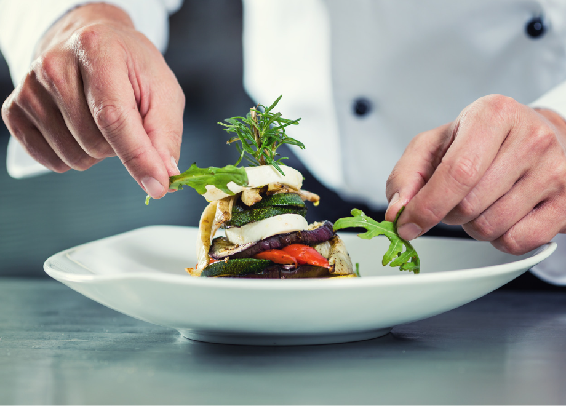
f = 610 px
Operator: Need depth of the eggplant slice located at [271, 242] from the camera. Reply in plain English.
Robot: From where the picture was taken, the eggplant slice located at [271, 242] is about 14.0 inches away.
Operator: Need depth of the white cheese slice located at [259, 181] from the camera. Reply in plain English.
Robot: From where the picture was taken, the white cheese slice located at [259, 181] is about 13.9 inches away.
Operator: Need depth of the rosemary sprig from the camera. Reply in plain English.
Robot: From where the picture was taken, the rosemary sprig is about 14.8 inches away.
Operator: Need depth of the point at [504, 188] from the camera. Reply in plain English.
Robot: From where the picture was taken, the point at [504, 188] is about 14.0 inches away.
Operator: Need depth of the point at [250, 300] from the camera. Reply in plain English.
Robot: From where the picture was taken, the point at [250, 300] is about 10.3 inches away.
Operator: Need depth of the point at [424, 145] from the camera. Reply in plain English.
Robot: From where the picture was taken, the point at [424, 145] is about 15.0 inches away.
